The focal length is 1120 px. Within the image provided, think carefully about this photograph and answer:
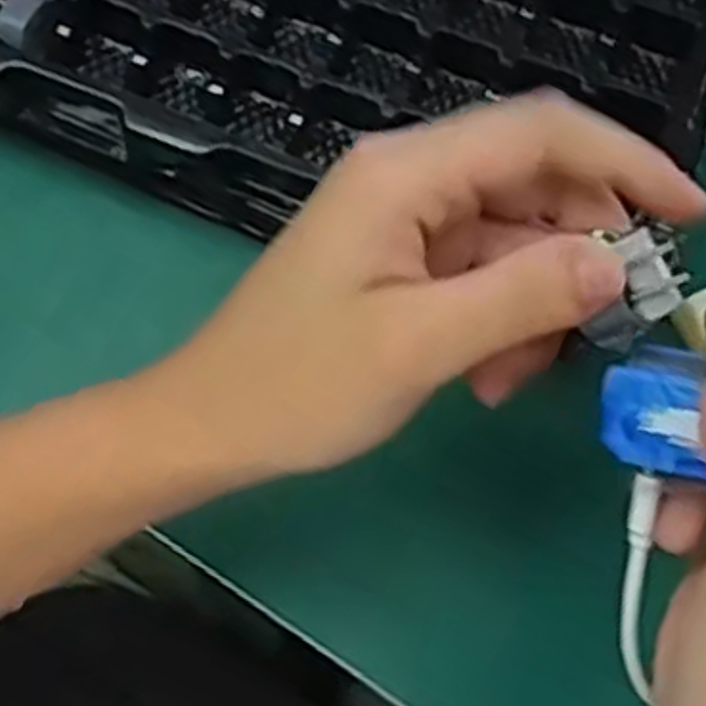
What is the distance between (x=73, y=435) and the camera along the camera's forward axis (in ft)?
0.968

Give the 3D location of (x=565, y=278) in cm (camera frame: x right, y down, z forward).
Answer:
(4.9, -1.7, 25.7)

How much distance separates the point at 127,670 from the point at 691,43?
0.425m

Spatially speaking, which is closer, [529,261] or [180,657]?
[529,261]

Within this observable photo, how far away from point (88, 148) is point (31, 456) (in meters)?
0.171

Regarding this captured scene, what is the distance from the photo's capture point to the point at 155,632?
0.618 metres

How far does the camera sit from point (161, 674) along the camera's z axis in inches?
24.32

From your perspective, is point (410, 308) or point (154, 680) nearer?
point (410, 308)

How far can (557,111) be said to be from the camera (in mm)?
266

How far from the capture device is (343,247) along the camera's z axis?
0.858 feet

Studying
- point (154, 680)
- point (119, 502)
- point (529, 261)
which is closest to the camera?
point (529, 261)

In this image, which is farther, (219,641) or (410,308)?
(219,641)

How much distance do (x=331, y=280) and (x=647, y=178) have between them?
8.1 cm

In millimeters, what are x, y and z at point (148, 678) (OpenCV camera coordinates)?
(-108, 170, 616)

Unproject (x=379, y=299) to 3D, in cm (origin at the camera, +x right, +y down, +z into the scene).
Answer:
(0.6, -1.3, 26.0)

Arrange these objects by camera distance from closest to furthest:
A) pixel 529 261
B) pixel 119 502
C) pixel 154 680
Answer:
pixel 529 261 → pixel 119 502 → pixel 154 680

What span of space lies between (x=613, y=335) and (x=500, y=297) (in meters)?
0.034

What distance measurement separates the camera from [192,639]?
62.4 cm

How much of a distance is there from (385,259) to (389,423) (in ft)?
0.126

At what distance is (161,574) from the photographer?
57.0 centimetres

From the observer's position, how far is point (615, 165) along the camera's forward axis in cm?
26.9

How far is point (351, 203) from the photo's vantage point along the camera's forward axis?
0.262m
